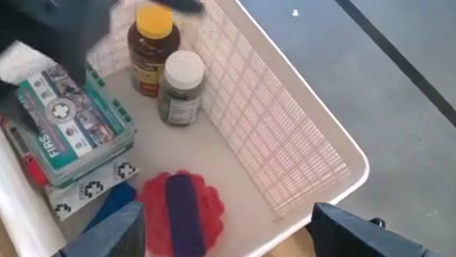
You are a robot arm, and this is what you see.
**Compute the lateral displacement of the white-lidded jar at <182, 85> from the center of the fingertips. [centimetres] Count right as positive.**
-3.2

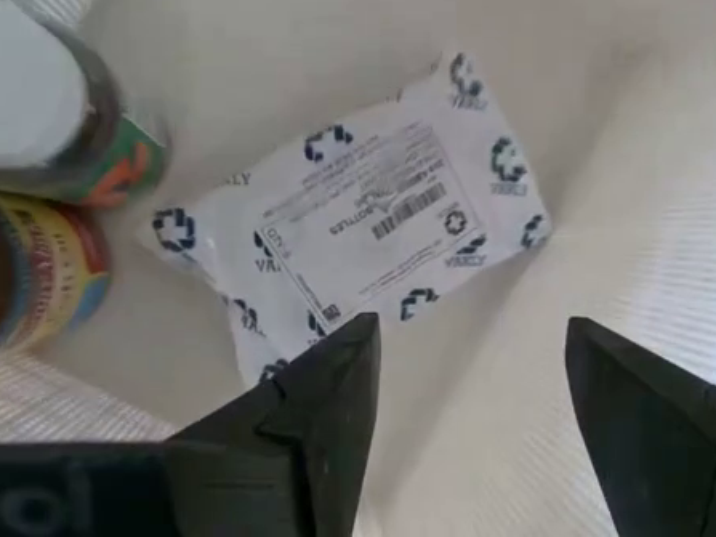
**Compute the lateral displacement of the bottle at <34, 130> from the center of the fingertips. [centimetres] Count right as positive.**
-13.7

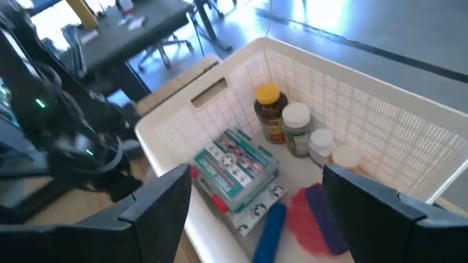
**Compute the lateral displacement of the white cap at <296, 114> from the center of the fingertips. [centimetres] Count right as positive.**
9.8

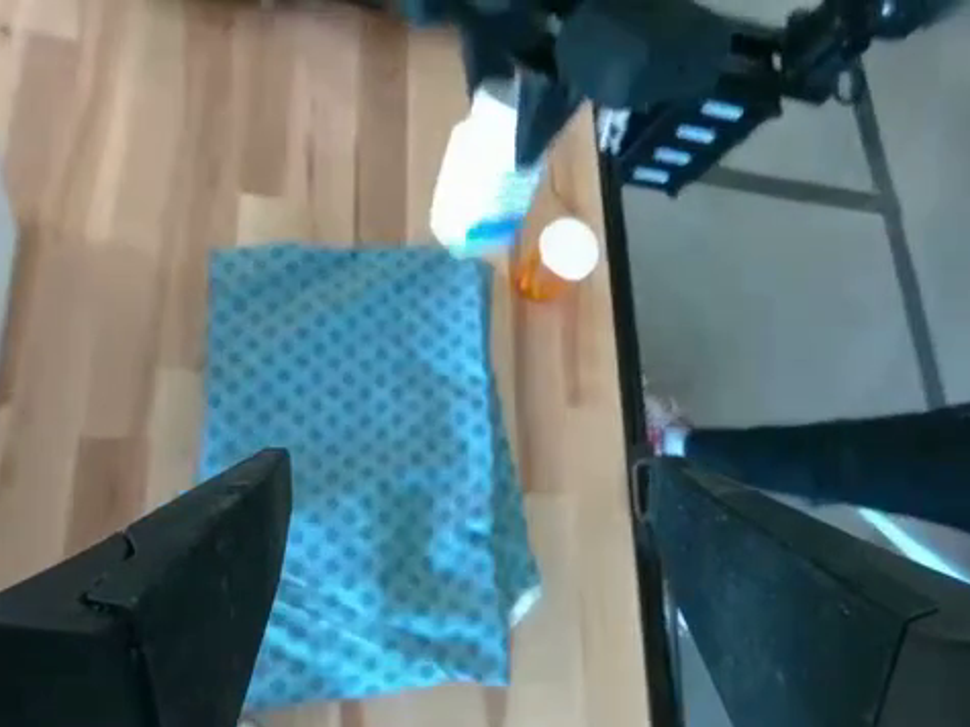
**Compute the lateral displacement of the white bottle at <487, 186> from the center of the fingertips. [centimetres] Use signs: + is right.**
2.5

